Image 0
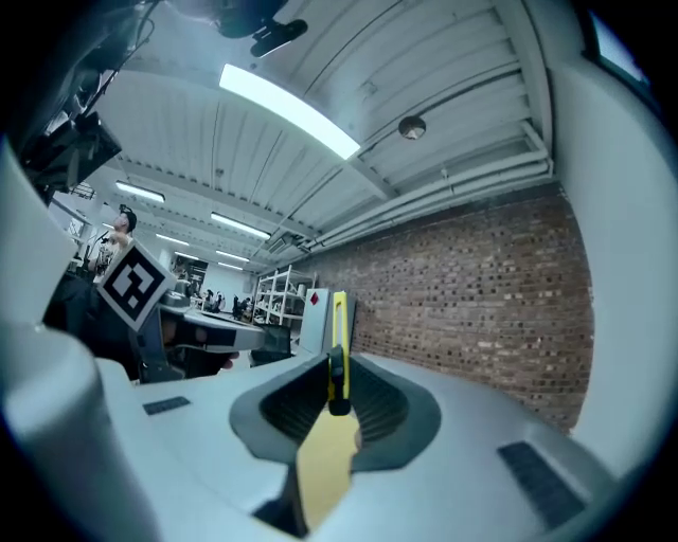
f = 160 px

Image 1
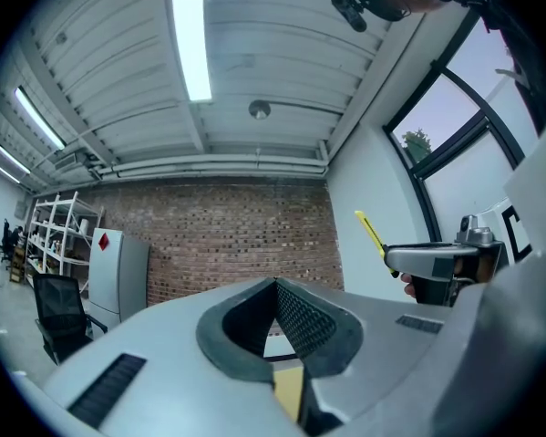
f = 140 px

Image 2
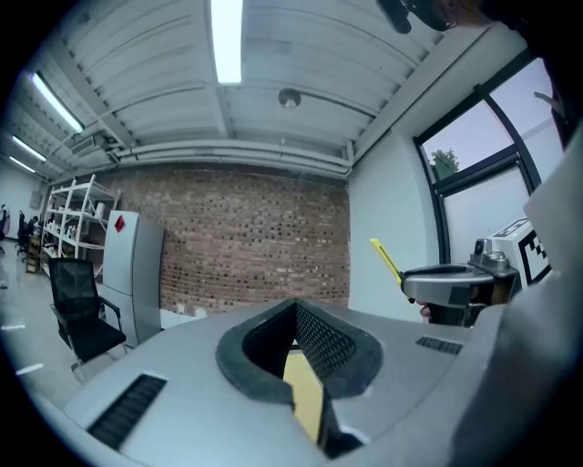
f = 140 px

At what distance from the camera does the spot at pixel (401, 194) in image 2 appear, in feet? Roughly 3.6 ft
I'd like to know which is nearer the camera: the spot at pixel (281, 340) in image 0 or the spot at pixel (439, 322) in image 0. The spot at pixel (439, 322) in image 0
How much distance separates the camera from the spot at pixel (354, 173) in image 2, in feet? Roughly 6.3 ft
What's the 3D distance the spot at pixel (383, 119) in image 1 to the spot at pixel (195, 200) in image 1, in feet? Roughly 8.4 ft
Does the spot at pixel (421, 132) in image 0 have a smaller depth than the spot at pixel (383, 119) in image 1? Yes
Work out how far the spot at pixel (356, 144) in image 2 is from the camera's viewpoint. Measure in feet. Roughly 5.3 ft
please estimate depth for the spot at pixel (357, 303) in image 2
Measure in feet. Roughly 5.2 ft
